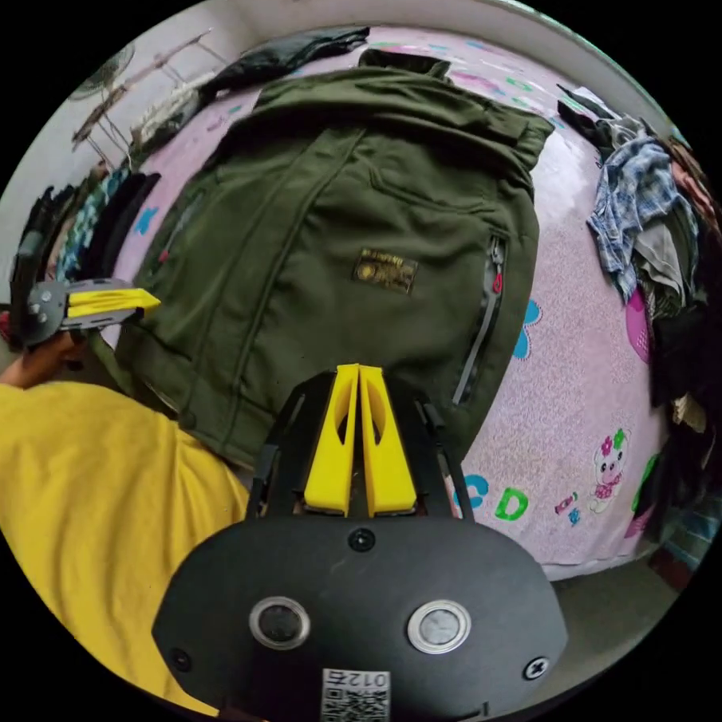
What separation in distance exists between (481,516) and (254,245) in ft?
1.142

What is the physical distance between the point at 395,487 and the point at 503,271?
0.192 metres

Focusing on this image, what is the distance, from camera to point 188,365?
198mm

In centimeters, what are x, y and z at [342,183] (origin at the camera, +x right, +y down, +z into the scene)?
(-1.7, -17.3, 17.9)

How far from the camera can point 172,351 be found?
203 mm

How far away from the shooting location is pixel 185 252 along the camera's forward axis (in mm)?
209

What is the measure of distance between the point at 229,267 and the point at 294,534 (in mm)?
225

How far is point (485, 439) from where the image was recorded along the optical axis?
185 millimetres

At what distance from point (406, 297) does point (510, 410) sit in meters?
0.146

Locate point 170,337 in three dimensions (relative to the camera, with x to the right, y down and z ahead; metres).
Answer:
(-0.217, -0.029, 0.199)

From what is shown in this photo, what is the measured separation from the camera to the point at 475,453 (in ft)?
0.606

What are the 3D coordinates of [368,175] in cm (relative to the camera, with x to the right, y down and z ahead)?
(0.8, -18.9, 18.3)

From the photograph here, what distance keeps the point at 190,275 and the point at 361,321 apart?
0.700 feet

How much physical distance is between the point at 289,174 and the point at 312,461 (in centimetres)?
27.4

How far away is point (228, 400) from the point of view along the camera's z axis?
0.183 metres

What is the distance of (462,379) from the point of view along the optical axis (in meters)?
0.162

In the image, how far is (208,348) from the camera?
18.0cm

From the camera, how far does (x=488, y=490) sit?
180 mm
